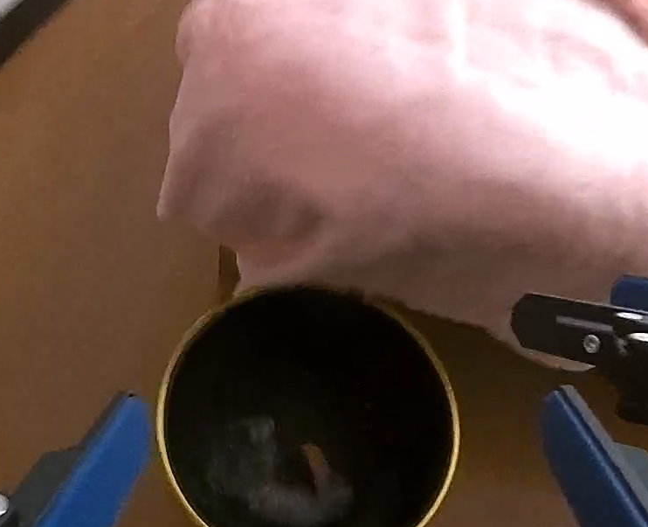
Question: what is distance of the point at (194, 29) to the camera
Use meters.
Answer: It's about 0.370 m away.

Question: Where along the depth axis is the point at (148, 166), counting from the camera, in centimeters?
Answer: The point at (148, 166) sits about 80.5 cm away.

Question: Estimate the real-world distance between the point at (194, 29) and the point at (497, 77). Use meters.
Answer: They're about 0.235 m apart.

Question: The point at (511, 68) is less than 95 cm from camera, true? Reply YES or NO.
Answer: YES

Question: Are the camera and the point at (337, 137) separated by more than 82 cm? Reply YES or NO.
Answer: NO

